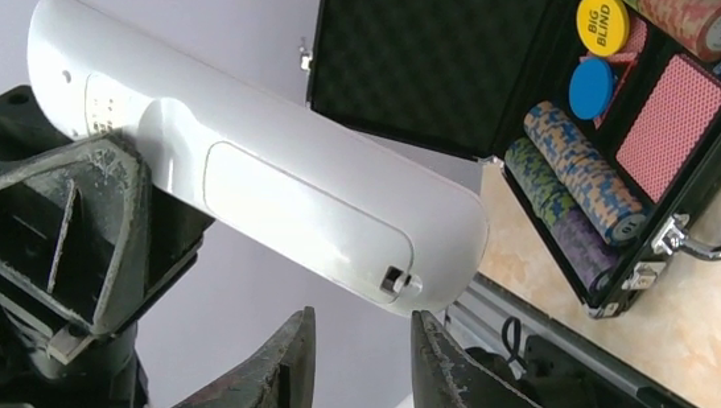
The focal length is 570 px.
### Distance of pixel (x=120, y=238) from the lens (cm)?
17.7 cm

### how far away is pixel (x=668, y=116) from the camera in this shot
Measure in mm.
397 mm

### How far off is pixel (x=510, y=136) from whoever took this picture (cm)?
56.8 cm

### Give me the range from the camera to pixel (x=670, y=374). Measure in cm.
41.4 cm

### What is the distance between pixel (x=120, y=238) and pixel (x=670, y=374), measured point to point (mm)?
406 mm

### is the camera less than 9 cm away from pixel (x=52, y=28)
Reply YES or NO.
NO

